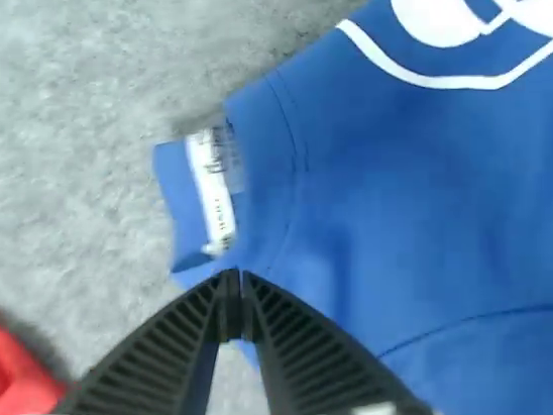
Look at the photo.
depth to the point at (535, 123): 17.8 cm.
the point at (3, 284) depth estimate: 21.7 cm.
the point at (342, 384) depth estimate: 8.8 cm.
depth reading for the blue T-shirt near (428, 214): 17.6 cm.
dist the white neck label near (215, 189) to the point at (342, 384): 11.5 cm.
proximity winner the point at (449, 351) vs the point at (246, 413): The point at (449, 351).
